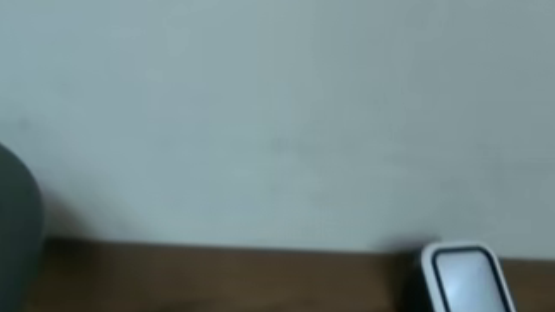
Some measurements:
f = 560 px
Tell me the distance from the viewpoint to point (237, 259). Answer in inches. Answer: 23.5 in.
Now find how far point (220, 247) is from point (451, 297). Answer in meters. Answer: 0.242 m.
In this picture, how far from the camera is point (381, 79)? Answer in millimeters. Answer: 487 mm.
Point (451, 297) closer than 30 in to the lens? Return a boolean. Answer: True
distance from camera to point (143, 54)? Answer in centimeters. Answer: 44.3 cm.
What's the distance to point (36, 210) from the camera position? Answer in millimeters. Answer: 240 mm.
